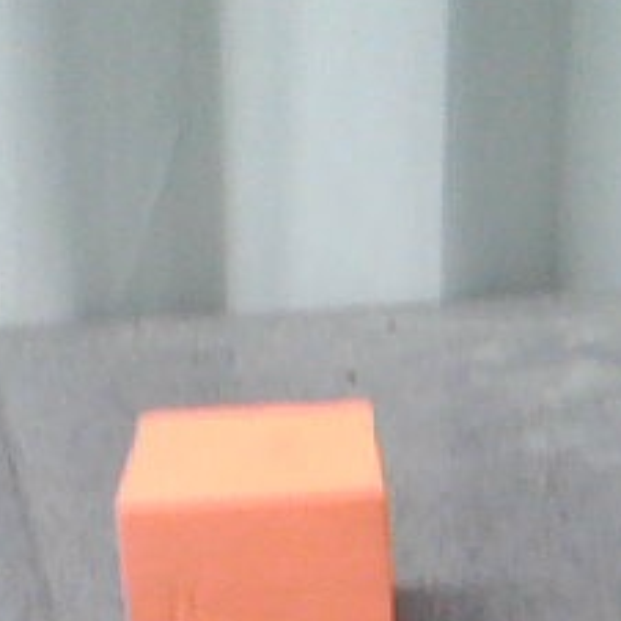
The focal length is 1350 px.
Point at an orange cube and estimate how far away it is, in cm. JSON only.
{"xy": [256, 550], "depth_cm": 29.8}
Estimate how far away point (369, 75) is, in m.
0.617
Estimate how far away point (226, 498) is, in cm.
29.6
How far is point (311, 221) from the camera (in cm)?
65.3
